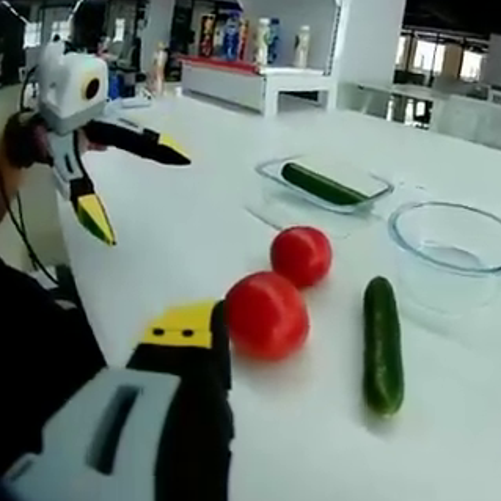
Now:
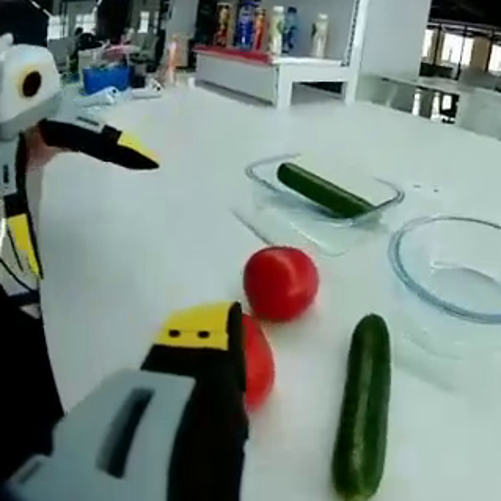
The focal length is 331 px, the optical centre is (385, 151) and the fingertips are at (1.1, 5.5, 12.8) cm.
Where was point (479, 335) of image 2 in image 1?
[469, 291]
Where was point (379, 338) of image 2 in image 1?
[386, 294]
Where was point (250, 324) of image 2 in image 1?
[282, 288]
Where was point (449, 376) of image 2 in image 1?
[445, 326]
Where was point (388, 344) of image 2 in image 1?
[394, 299]
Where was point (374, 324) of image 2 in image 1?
[381, 284]
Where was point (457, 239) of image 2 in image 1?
[442, 223]
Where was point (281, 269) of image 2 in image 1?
[304, 244]
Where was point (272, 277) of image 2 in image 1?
[296, 250]
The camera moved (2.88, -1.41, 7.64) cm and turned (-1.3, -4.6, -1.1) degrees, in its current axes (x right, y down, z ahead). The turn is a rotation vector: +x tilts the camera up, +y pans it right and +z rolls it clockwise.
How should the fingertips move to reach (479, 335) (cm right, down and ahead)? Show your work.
Same point in image 1: (469, 291)
Lens distortion: too large to triangulate
Depth: about 27.4 cm
Right of the camera: about 9.1 cm
Down from the camera: about 17.7 cm
From the fingertips = (right, down, depth) - fingertips = (9.1, 17.7, 27.4) - (1.1, 5.5, 12.8) = (8.0, 12.2, 14.6) cm
Is that point where the fingertips would close? no
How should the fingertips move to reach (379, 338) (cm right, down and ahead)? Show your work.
Same point in image 1: (386, 294)
Lens distortion: too large to triangulate
Depth: about 22.9 cm
Right of the camera: about -0.5 cm
Down from the camera: about 14.6 cm
From the fingertips = (right, down, depth) - fingertips = (-0.5, 14.6, 22.9) - (1.1, 5.5, 12.8) = (-1.6, 9.1, 10.1) cm
Is that point where the fingertips would close? no
